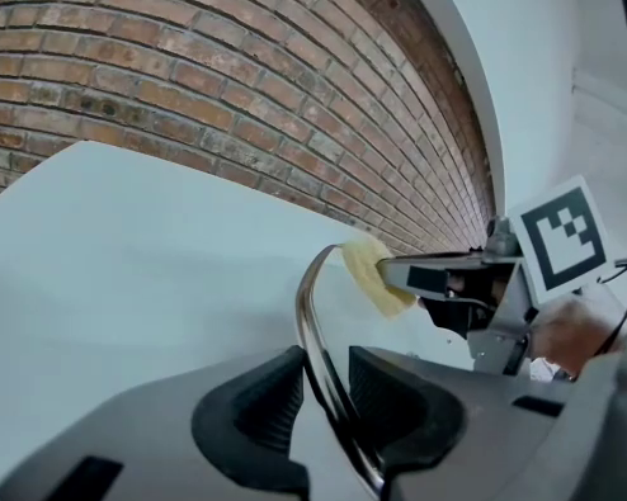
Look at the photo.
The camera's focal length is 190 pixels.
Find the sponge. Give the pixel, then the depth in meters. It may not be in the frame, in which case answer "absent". (x=368, y=275), 0.194 m
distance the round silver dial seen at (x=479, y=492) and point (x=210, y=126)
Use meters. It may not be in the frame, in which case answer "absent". absent
